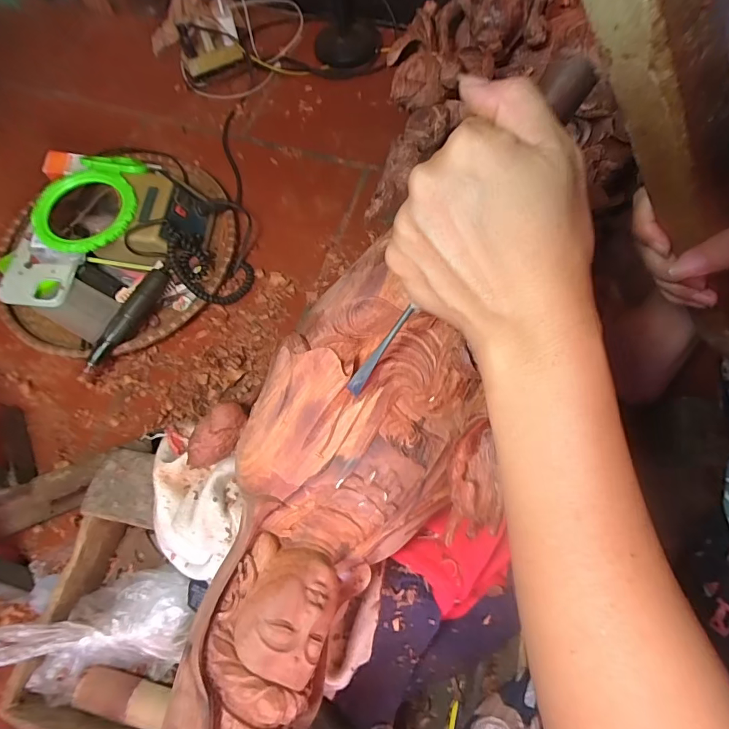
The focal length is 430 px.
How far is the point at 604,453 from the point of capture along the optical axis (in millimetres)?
162

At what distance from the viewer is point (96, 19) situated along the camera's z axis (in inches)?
31.43

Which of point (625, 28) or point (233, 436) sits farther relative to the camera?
point (233, 436)

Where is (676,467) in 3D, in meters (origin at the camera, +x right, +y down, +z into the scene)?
(0.319, 0.106, 0.436)

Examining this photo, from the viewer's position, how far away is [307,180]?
66.7cm

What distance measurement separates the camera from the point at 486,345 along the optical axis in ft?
0.61

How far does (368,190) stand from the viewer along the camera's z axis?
0.65 meters

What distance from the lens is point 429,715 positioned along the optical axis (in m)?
0.38

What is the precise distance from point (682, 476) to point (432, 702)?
1.066ft

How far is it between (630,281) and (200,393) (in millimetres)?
533

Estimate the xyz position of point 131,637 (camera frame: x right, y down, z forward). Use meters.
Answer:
(-0.196, 0.229, 0.362)

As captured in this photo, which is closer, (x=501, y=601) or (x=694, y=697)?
(x=694, y=697)

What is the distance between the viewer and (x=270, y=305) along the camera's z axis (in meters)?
0.59

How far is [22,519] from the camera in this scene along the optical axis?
0.48 m

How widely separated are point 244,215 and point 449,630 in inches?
22.40

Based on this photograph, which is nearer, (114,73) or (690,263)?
(690,263)

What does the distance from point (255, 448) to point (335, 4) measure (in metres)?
0.82

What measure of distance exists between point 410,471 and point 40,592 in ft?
1.32

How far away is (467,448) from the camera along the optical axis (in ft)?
0.70

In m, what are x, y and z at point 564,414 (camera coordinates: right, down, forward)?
(0.078, 0.019, 0.166)

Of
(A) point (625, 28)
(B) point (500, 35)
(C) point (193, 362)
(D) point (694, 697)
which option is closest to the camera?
(D) point (694, 697)

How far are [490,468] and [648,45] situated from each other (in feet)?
0.64

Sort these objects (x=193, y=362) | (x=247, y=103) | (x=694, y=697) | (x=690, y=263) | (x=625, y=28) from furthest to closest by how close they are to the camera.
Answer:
(x=247, y=103), (x=193, y=362), (x=690, y=263), (x=625, y=28), (x=694, y=697)
